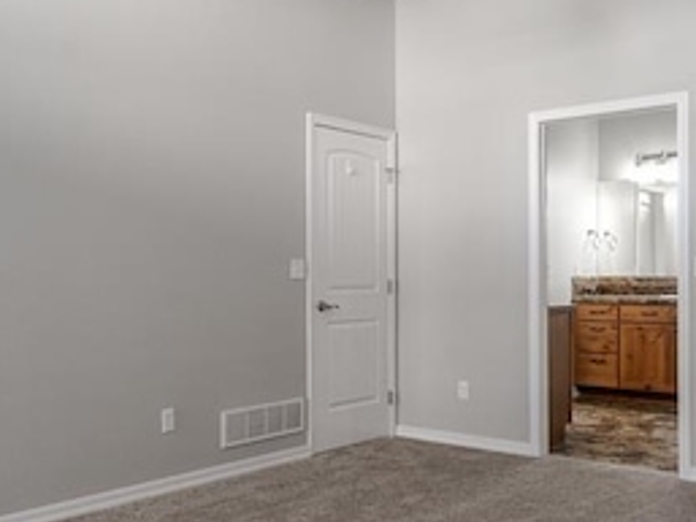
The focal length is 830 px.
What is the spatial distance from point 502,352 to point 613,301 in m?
2.72

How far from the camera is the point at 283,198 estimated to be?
4.95 m

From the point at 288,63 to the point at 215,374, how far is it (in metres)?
1.92

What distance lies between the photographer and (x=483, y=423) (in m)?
5.36

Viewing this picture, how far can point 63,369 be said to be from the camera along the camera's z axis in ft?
12.4

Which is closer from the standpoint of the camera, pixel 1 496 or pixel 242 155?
pixel 1 496

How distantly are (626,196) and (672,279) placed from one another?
102cm

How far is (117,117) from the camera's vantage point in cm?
406

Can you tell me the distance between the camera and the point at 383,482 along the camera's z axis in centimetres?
443

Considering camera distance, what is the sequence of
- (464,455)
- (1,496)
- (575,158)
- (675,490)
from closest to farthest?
(1,496), (675,490), (464,455), (575,158)

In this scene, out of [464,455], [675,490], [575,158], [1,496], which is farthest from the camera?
[575,158]

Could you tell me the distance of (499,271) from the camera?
5.32m

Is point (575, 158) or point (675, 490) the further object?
point (575, 158)

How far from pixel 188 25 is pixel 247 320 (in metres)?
1.64

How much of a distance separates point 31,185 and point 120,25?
96cm

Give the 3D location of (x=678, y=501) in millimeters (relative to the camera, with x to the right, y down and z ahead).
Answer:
(1622, 1188, 4078)

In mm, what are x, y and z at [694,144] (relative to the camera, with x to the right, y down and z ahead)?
(1885, -631, 4564)

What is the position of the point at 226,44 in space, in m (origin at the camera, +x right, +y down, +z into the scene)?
(-0.68, -1.20, 4.64)

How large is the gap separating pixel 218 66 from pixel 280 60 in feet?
1.68

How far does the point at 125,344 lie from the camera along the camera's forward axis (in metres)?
4.05

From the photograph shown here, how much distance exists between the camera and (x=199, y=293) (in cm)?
444
